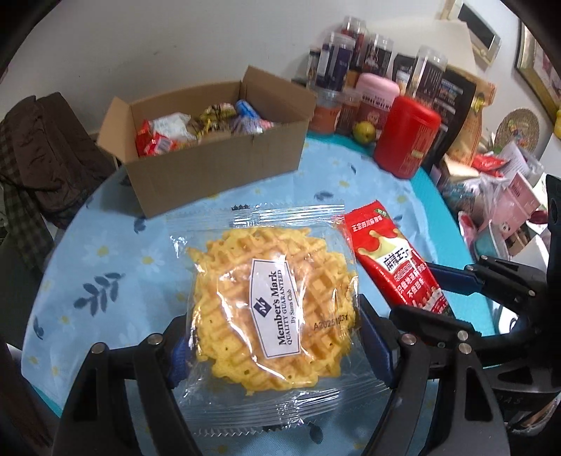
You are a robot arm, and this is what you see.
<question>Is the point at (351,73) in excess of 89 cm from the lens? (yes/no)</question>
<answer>no</answer>
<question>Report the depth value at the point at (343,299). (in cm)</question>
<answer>9.6</answer>
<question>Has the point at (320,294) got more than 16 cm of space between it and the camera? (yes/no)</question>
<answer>no</answer>
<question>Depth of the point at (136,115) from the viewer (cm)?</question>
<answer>28.3</answer>
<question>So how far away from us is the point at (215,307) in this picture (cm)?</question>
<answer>7.8</answer>
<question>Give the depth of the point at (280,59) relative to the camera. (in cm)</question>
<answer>43.1</answer>
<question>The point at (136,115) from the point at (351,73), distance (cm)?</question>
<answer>47.8</answer>
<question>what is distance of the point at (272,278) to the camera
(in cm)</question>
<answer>8.9</answer>
